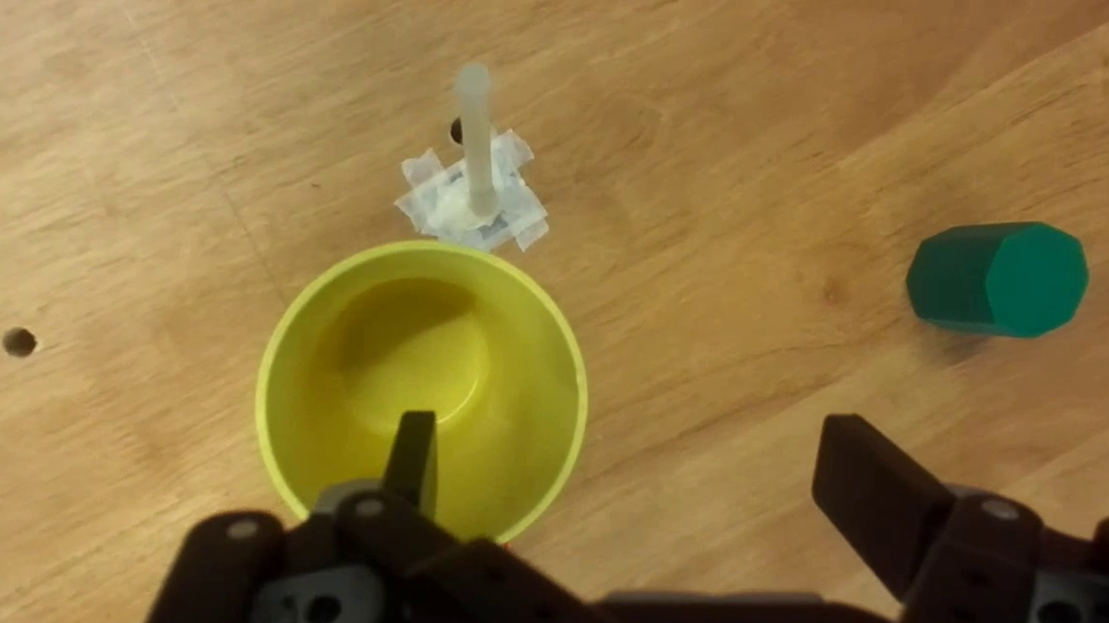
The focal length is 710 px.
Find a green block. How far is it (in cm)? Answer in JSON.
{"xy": [1001, 278], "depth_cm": 23.7}
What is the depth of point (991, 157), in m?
0.28
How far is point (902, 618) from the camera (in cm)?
8.2
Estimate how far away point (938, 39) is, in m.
0.27
